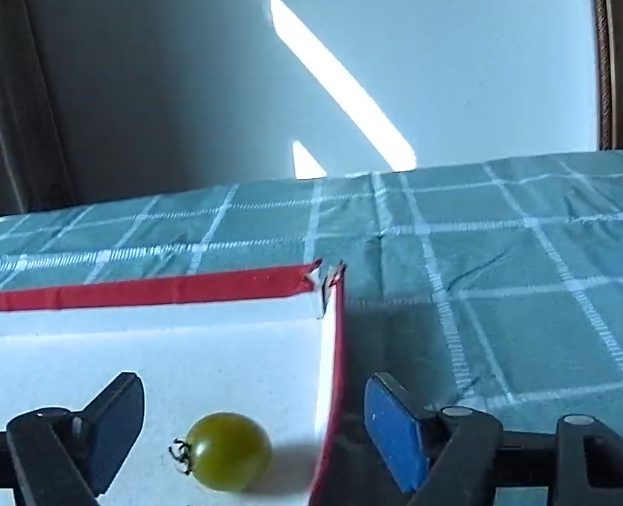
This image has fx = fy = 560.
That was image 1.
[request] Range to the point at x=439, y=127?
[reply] 1.012 metres
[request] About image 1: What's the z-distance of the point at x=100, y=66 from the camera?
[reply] 1.175 metres
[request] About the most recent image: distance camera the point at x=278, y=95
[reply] 1.093 metres
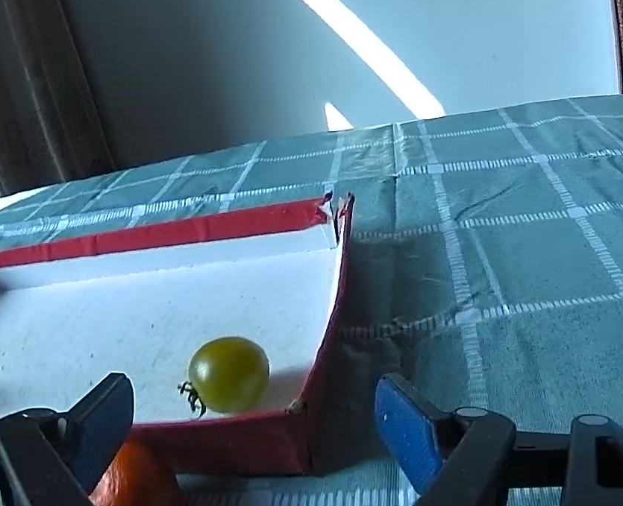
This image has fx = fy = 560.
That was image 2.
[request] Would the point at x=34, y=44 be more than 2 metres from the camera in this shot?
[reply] No
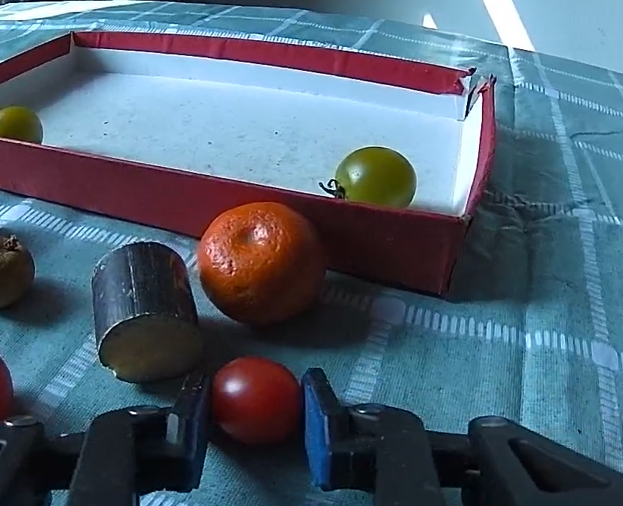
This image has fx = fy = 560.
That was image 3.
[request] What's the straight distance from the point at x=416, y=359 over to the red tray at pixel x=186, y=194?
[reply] 0.110 metres
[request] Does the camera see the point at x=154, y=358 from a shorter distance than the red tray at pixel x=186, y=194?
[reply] Yes
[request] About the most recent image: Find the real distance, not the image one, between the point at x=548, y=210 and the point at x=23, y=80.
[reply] 0.362 metres
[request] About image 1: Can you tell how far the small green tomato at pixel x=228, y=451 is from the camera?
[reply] 0.205 metres
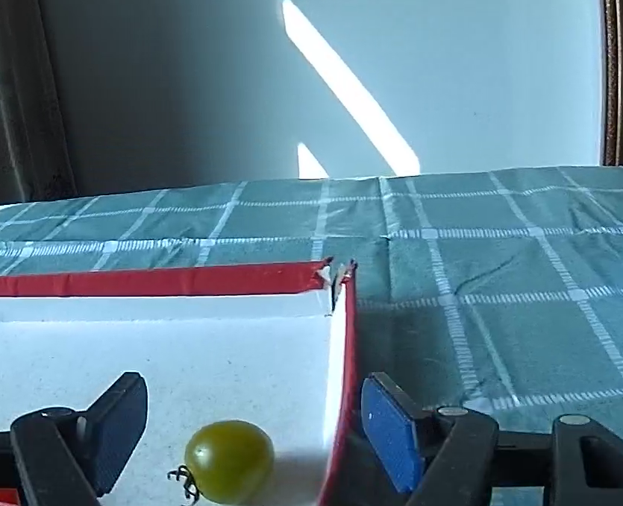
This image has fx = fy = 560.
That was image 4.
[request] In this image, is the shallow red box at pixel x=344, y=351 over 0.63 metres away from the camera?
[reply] No
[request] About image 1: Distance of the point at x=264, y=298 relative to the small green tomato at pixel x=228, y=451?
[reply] 0.140 metres
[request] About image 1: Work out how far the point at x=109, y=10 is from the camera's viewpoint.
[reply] 1.109 metres
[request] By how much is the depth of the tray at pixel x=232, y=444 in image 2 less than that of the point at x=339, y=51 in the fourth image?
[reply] 0.827 metres
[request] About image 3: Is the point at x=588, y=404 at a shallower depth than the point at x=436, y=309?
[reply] Yes
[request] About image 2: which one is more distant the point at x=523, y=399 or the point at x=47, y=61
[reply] The point at x=47, y=61
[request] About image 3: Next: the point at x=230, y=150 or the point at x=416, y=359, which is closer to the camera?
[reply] The point at x=416, y=359
